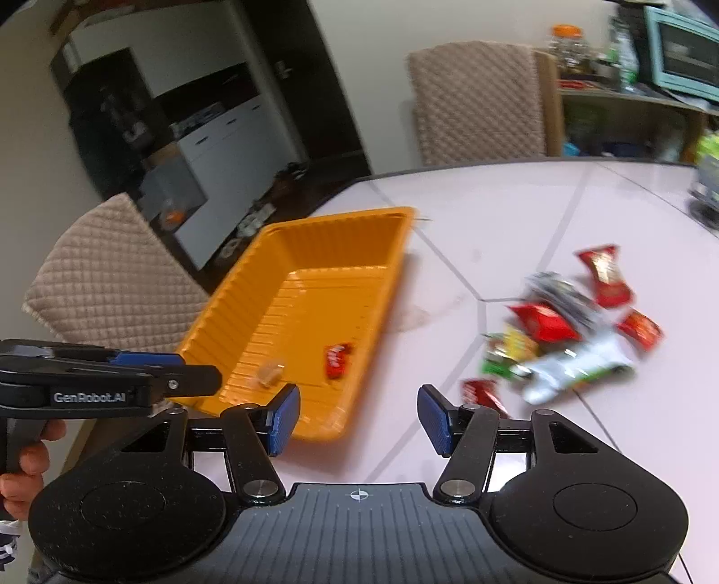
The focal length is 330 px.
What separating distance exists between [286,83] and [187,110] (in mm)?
1046

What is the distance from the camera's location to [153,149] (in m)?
1.788

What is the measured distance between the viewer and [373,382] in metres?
0.302

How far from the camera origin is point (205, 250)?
209.7cm

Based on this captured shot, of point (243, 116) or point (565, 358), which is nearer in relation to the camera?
point (565, 358)

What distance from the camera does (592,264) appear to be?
269mm

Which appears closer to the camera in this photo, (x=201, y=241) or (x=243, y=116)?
(x=201, y=241)

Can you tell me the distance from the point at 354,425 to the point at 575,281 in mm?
266

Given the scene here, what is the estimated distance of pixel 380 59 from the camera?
1043 mm

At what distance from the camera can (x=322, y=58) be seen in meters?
2.249

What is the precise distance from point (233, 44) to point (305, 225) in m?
2.940

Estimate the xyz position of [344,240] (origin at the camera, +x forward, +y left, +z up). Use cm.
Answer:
(41.0, 1.9, 8.7)

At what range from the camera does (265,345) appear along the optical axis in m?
0.378

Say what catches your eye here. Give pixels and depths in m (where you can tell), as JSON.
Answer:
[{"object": "orange tray", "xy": [360, 234], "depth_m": 0.397}, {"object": "clear-wrapped candy", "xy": [270, 373]}, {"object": "red candy", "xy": [338, 360]}]

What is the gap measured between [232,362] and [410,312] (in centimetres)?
20.8

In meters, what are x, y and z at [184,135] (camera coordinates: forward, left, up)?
(1.953, 1.267, 1.273)

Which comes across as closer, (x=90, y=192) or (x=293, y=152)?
(x=90, y=192)

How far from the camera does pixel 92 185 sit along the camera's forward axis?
1490 millimetres
